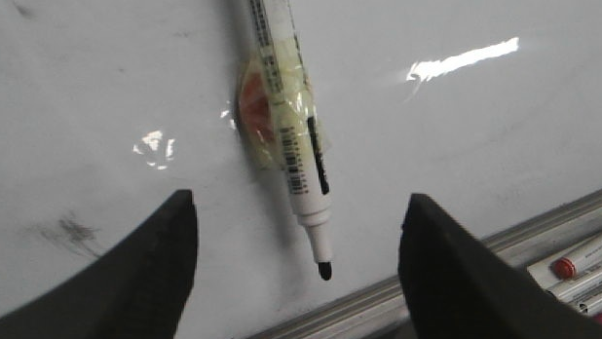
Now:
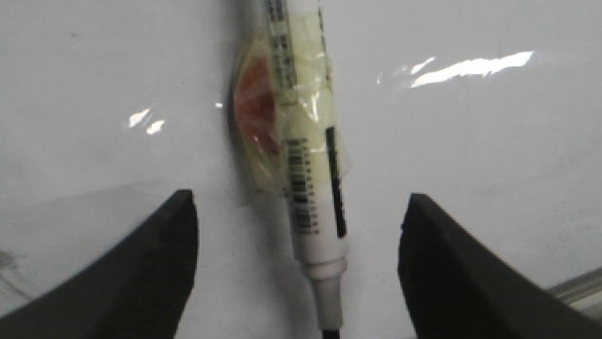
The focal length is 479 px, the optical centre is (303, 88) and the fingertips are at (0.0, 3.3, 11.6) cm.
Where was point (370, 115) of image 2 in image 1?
[345, 108]
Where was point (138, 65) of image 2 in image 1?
[168, 88]
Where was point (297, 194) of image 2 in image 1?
[290, 166]
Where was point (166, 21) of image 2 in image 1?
[185, 53]
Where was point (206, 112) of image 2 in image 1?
[219, 116]
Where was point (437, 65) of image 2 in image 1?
[394, 65]
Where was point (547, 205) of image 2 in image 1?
[496, 164]
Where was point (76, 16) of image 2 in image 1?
[122, 56]
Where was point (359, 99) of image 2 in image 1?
[336, 97]
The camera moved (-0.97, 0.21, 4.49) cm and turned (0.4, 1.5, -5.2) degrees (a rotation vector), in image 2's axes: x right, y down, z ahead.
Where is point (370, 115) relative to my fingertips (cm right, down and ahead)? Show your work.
Match in image 1: (345, 108)
Lens distortion: small
Corrected for the turn = (345, 108) rotated by (-0.4, -1.5, 5.2) degrees = (330, 114)
Disparity in x = 330 - 370 = -40 px
Pixels from centre = 330 - 303 = 27 px
Depth = (focal length × move right - pixels from centre × move ahead) / disparity = (479 × (-0.97) - 27 × 4.49) / (-40) = (-464.63 - 121.23) / (-40) = -585.86 / (-40) = 14.6 cm
Right of the camera = (x - centre x) × depth / focal length = (370 - 303) × 14.6 / 479 = 2.0 cm
Down from the camera = (y - centre y) × depth / focal length = (115 - 88) × 14.6 / 479 = 0.8 cm
Offset = (right, down, depth) - fingertips = (2.0, 0.8, 14.6) - (0.0, 3.3, 11.6) = (2.0, -2.5, 3.0) cm
Would closing now pinch that exact spot? no
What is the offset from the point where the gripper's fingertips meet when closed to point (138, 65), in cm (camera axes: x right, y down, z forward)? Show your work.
Match in image 1: (168, 88)
Lens distortion: small
Corrected for the turn = (168, 88) rotated by (-0.4, -1.5, 5.2) degrees = (155, 78)
Disparity in x = 155 - 138 = 17 px
Pixels from centre = 155 - 303 = -148 px
Depth = (focal length × move right - pixels from centre × move ahead) / disparity = (479 × (-0.97) - (-148) × 4.49) / 17 = (-464.63 - (-664.52)) / 17 = 199.89 / 17 = 11.8 cm
Right of the camera = (x - centre x) × depth / focal length = (138 - 303) × 11.8 / 479 = -4.1 cm
Down from the camera = (y - centre y) × depth / focal length = (65 - 88) × 11.8 / 479 = -0.6 cm
Offset = (right, down, depth) - fingertips = (-4.1, -0.6, 11.8) - (0.0, 3.3, 11.6) = (-4.1, -3.9, 0.2) cm
Would closing now pinch that exact spot? no
